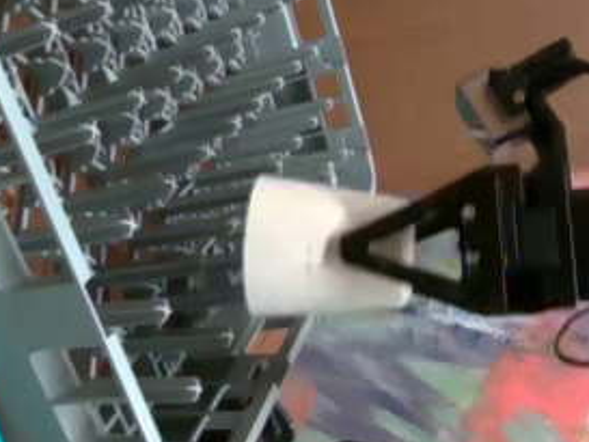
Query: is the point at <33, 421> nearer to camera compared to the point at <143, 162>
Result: Yes
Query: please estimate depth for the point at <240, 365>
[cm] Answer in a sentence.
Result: I'd estimate 50.0 cm.
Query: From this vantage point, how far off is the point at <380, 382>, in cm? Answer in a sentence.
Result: Its depth is about 108.1 cm.
